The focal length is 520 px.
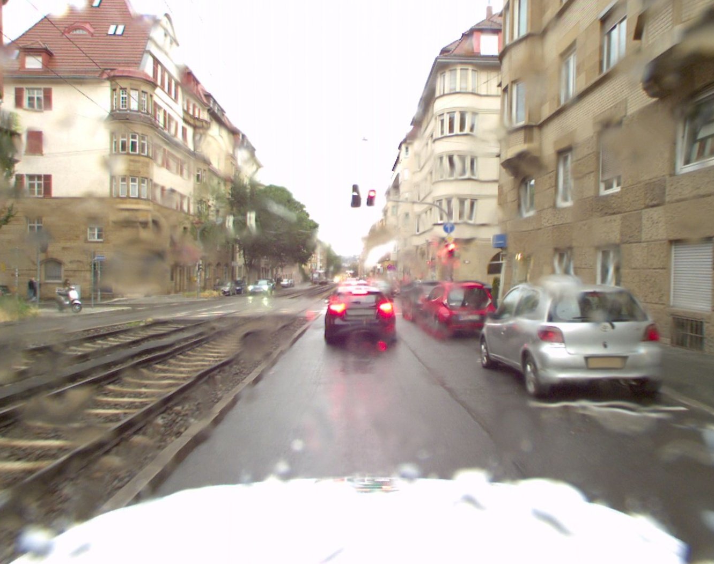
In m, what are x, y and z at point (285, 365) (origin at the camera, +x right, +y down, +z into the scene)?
(-1.34, 1.51, 9.50)

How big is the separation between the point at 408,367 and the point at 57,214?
38.7 metres

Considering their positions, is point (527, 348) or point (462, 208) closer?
point (527, 348)

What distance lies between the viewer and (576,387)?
6.57 meters

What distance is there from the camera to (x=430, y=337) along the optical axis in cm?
1434

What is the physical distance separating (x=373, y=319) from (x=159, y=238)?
35.9 m

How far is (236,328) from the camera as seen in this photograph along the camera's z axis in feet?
55.9

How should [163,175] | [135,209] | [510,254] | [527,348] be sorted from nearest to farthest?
1. [527,348]
2. [510,254]
3. [135,209]
4. [163,175]

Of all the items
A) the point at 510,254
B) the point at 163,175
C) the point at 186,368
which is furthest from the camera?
the point at 163,175

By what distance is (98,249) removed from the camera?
39.1m

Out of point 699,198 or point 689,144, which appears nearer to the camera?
point 699,198

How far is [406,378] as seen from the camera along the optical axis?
322 inches

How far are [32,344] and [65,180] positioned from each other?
3197 centimetres

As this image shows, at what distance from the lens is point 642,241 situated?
1234 centimetres

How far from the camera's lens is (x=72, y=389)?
23.5ft

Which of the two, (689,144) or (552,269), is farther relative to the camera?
(552,269)

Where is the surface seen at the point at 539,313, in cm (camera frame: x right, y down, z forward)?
(237, 40, 683)

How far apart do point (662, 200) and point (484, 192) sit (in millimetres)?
28288

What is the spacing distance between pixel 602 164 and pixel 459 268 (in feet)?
81.4

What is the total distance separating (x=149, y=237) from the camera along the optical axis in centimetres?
4112

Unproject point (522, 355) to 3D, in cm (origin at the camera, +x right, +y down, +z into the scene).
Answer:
(227, 100, 720)

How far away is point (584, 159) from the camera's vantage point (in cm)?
1540

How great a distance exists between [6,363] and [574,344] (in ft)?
33.4
